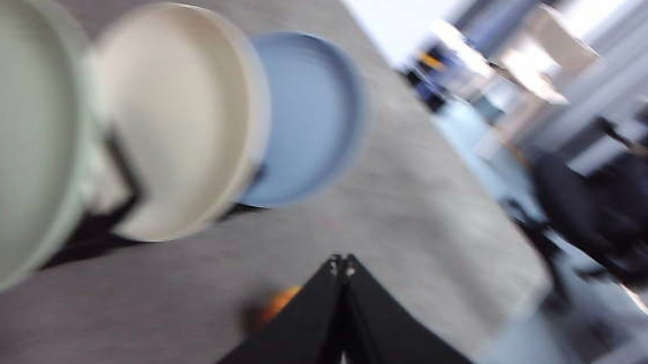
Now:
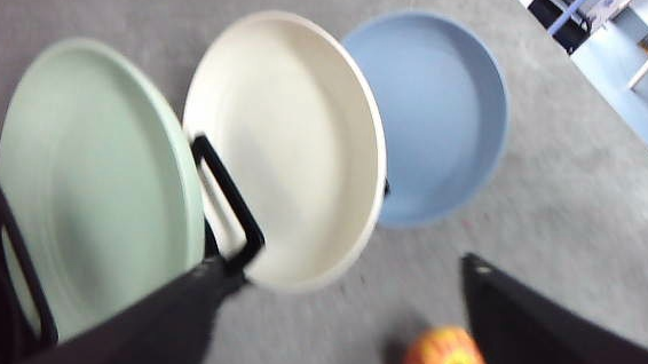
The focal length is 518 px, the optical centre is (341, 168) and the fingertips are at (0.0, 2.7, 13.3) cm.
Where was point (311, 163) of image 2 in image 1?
[198, 134]
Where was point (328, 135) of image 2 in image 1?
[214, 112]
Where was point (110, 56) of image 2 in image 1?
[32, 5]
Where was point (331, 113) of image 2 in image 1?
[218, 97]
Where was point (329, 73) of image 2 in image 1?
[222, 60]
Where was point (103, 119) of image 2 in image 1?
[14, 63]
